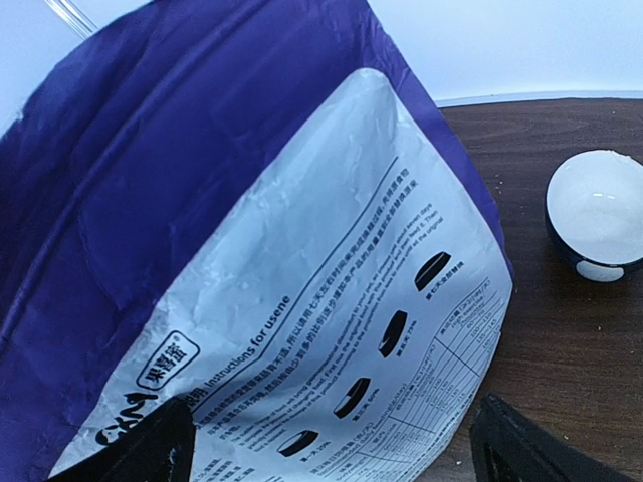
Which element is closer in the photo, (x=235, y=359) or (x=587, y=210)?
(x=235, y=359)

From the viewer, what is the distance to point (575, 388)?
0.204 m

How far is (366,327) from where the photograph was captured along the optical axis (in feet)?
0.345

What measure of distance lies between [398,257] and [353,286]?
0.019 metres

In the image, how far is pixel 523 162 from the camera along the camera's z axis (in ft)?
1.100

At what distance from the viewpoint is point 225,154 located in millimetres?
68

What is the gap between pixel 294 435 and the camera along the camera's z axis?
0.105 m

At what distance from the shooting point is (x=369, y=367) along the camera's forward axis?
0.111 metres

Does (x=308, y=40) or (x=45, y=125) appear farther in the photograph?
(x=308, y=40)

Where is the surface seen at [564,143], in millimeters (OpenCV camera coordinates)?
(274, -110, 316)

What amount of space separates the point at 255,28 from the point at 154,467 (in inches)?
4.30

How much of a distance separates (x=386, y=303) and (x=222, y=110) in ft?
0.249

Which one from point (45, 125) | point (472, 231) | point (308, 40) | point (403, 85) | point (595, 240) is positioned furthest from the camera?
point (595, 240)

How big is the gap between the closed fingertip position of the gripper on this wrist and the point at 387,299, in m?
0.042

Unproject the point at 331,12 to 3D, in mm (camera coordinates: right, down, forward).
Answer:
(1, -54, 70)

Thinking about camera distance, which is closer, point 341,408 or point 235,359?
point 235,359

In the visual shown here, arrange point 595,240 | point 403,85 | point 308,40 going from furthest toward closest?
1. point 595,240
2. point 403,85
3. point 308,40

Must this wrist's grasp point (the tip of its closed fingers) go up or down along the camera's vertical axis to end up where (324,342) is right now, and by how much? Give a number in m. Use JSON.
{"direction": "up", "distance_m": 0.024}

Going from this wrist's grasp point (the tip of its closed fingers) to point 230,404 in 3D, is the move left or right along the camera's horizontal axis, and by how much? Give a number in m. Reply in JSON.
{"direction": "left", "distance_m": 0.029}

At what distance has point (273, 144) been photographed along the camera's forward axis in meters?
0.074

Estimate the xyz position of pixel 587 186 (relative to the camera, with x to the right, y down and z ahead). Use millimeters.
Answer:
(232, -47, 240)

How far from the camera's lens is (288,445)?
0.107 metres

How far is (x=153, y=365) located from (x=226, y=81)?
2.67 inches

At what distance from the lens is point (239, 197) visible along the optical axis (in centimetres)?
7.4

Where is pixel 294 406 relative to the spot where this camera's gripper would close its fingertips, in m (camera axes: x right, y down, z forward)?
(-0.012, -0.001, 0.007)

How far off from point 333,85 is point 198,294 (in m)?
0.059

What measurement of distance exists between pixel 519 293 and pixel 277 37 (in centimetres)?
29.3
